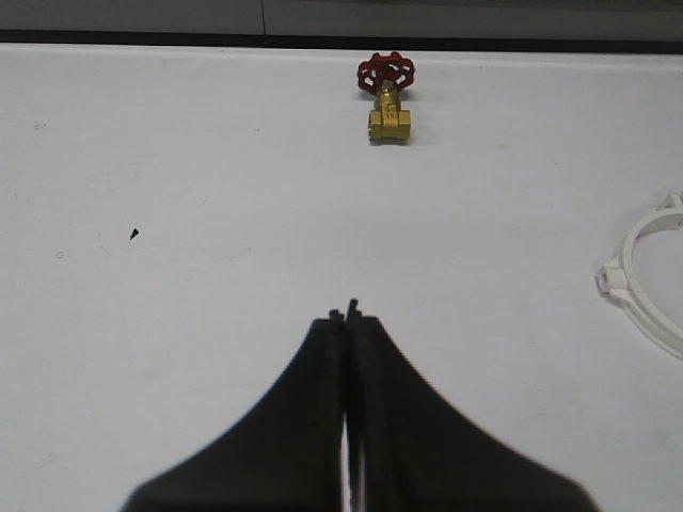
Q1. Depth check: is the spot at column 296, row 377 in front of the spot at column 244, row 389 from the camera's point of view? Return a boolean.
A1. true

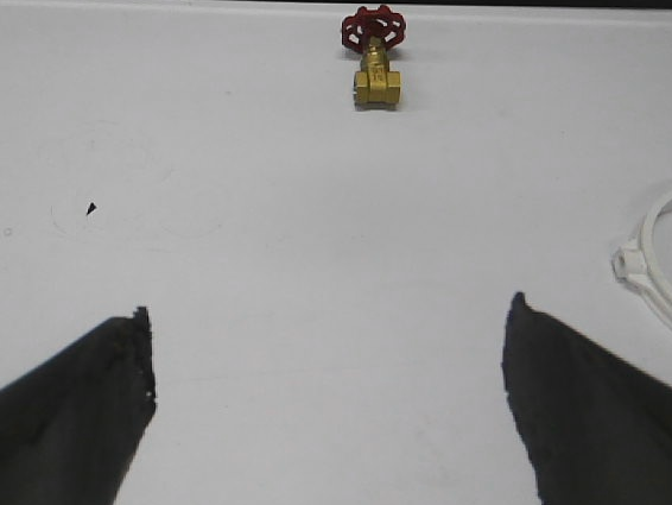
Q2. Depth check: is the spot at column 380, row 36 in front of the spot at column 125, row 493 from the camera's point of view? Return a boolean.
A2. false

